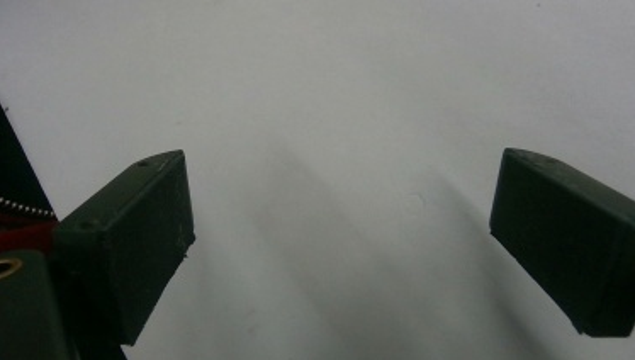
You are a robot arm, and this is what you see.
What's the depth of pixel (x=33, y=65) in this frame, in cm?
16.7cm.
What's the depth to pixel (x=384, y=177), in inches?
4.9in.
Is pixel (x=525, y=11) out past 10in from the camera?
Nope.
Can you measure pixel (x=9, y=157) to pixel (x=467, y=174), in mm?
188mm.
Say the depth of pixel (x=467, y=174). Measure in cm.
12.1cm.
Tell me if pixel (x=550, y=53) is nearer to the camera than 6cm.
Nope.
